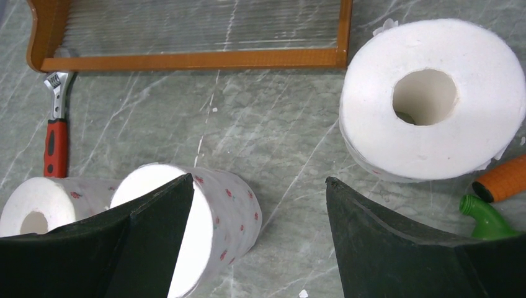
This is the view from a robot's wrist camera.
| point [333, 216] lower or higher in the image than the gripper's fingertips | lower |
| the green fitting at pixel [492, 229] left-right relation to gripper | right |
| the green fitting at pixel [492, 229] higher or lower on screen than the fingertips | lower |
